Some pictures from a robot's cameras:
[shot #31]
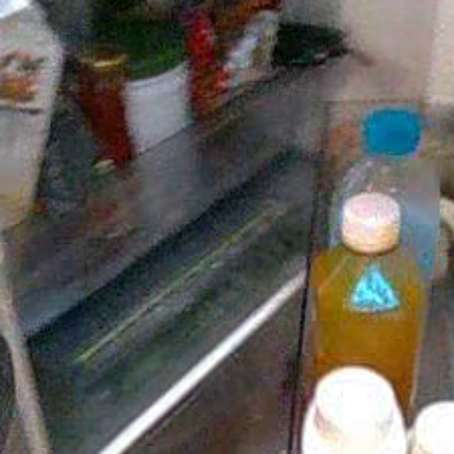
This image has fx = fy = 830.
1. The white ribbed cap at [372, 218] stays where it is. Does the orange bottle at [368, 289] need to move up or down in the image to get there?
up
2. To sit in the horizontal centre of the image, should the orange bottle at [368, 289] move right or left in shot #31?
left
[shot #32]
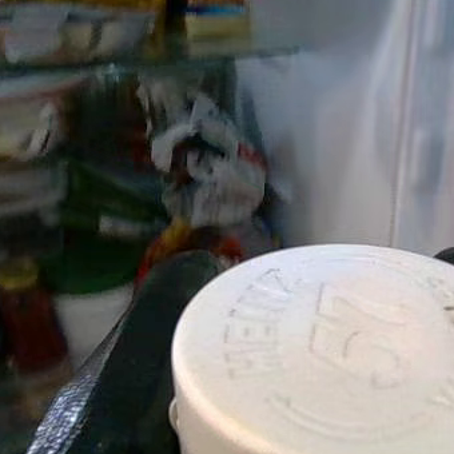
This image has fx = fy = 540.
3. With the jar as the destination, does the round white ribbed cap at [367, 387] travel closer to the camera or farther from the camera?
farther
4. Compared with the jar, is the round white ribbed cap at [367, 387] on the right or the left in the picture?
right
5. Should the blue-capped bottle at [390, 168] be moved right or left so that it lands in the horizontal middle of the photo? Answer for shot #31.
left
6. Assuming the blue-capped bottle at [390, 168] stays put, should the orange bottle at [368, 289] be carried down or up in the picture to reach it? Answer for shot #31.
up
